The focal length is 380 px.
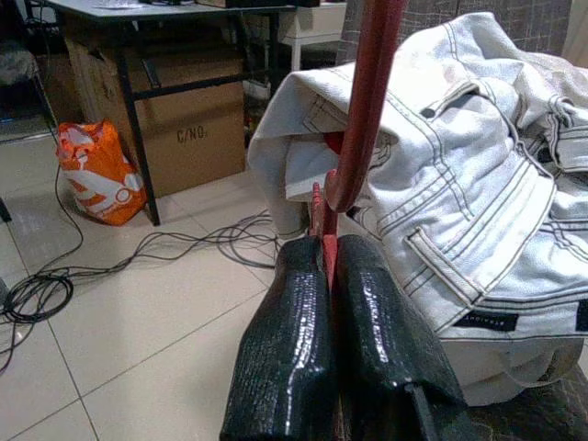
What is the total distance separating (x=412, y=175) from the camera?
0.700 feet

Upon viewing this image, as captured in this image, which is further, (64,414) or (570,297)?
(64,414)

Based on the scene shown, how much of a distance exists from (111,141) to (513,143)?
120.0 centimetres

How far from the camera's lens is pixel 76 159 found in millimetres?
1093

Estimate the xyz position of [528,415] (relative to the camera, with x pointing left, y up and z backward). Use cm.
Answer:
(-26.7, -22.5, -43.3)

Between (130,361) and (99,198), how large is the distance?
548 millimetres

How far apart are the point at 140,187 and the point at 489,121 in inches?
48.42

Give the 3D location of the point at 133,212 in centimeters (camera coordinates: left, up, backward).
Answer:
(57.0, 2.8, -129.6)

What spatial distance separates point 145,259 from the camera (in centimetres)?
116.0

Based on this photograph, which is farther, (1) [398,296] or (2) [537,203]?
(2) [537,203]

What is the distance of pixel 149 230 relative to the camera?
1.270 m

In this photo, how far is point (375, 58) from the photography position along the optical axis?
62 mm

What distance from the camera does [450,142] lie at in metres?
0.215

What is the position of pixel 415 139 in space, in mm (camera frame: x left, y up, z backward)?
(-65, 45, -205)

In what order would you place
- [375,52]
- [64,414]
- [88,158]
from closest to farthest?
[375,52]
[64,414]
[88,158]

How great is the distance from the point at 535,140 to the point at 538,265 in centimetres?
13.0

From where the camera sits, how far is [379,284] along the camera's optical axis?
0.070 meters

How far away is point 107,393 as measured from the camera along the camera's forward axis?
0.830 m

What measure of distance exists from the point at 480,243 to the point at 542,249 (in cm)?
5.3

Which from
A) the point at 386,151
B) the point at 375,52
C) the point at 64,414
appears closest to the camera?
the point at 375,52

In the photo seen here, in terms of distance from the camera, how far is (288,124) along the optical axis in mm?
271

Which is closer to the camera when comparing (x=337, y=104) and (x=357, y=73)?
(x=357, y=73)

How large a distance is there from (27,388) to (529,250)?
1.011 metres
